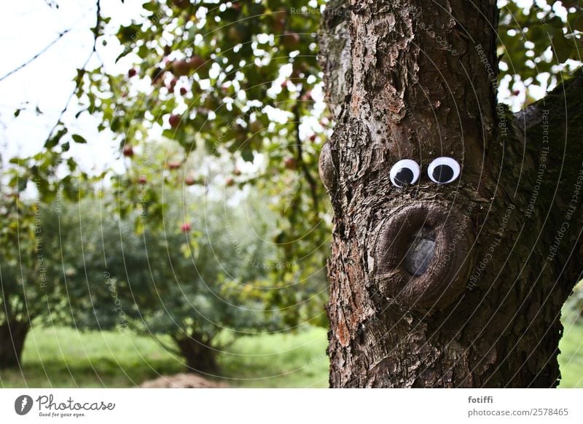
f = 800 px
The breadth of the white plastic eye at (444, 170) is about 4 cm.
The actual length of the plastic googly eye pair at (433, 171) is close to 9 cm.
